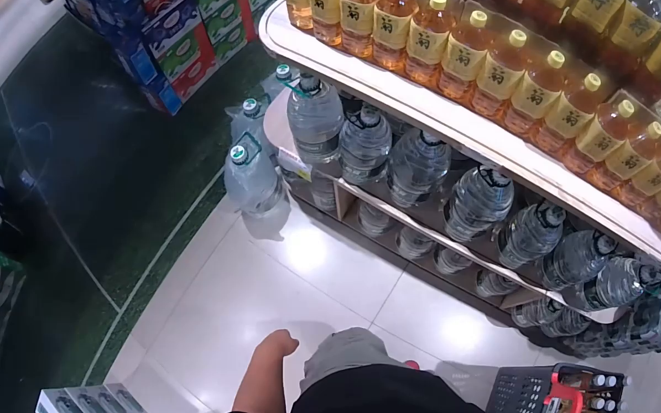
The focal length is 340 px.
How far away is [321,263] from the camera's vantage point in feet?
5.090

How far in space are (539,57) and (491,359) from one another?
133.9cm

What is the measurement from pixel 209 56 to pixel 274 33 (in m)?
1.340

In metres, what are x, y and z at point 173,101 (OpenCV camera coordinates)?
(-0.949, -0.585, 1.797)

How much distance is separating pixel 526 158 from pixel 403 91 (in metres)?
0.307

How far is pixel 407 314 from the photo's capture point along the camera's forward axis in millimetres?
1457

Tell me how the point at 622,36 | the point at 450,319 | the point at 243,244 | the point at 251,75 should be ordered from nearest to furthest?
the point at 622,36, the point at 450,319, the point at 243,244, the point at 251,75

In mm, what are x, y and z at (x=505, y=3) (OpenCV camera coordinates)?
(323, -388, 502)

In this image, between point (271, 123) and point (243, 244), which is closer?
point (271, 123)

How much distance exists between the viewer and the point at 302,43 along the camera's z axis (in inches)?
30.56

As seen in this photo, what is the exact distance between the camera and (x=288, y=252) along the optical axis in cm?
157.4

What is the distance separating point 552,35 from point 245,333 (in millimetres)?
1576

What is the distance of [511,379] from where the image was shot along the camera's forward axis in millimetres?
1105

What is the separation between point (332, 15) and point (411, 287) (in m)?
1.201

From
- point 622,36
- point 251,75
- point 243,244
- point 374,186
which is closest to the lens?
point 622,36

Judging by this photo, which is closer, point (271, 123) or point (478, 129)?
point (478, 129)

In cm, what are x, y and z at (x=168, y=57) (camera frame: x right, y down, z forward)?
(-94.2, -78.8, 162.2)

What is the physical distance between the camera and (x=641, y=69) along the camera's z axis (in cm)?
39.2

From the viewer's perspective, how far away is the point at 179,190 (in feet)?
5.836

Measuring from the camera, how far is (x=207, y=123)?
1.948 meters

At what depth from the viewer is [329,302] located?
1502 millimetres

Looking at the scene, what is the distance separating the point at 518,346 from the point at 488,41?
138.1 centimetres
